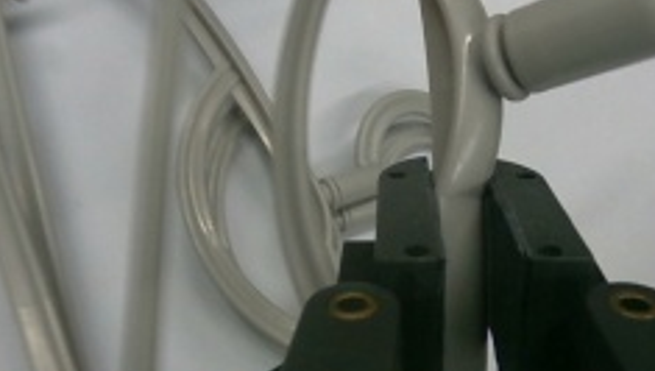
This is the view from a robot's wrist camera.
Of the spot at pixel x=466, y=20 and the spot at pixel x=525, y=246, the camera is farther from the spot at pixel x=466, y=20.
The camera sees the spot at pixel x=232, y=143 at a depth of 257 mm.
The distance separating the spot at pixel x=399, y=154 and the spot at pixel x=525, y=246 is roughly 197 mm.
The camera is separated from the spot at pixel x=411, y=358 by 78 mm.
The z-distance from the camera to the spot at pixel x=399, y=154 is 273 mm.
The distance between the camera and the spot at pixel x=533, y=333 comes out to 76 mm.
